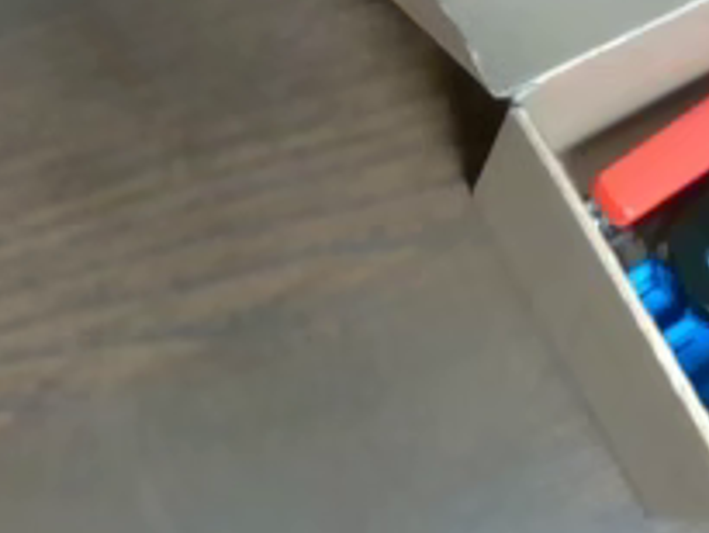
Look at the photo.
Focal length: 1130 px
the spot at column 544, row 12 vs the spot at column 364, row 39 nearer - the spot at column 544, row 12
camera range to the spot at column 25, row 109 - 16.8 inches
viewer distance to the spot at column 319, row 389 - 16.0 inches
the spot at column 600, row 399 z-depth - 15.4 inches
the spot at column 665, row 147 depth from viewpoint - 15.2 inches
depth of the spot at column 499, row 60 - 13.2 inches
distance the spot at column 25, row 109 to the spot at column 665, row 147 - 9.2 inches
